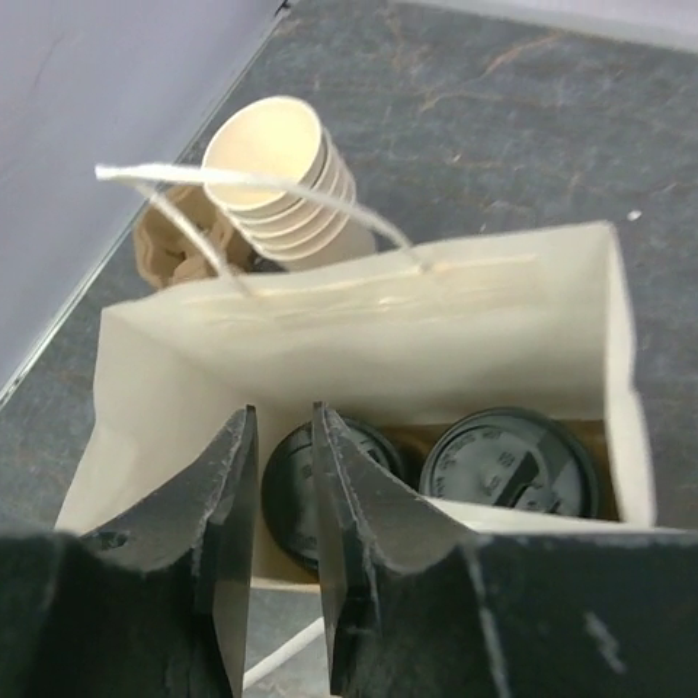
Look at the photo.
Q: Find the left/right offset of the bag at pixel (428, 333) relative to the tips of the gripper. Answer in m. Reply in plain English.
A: 0.064 m right to line up with the bag at pixel (428, 333).
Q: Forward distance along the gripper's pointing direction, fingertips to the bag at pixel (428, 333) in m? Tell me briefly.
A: Roughly 0.105 m ahead of the tips.
